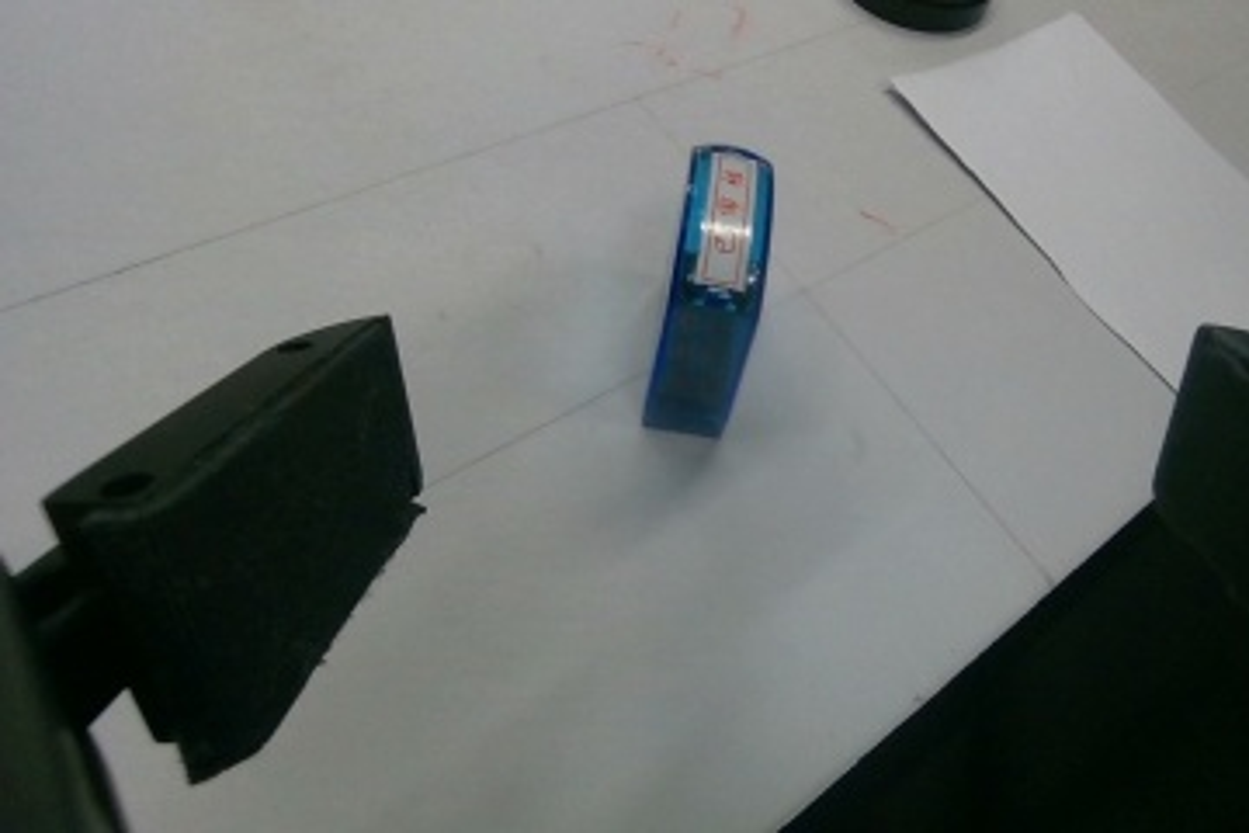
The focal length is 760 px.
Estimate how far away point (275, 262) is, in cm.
19.8
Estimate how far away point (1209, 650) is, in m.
0.216
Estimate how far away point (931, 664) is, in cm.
18.0
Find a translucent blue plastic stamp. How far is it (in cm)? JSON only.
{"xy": [716, 282], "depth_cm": 15.2}
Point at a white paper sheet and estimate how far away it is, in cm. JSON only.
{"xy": [1177, 251], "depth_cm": 26.4}
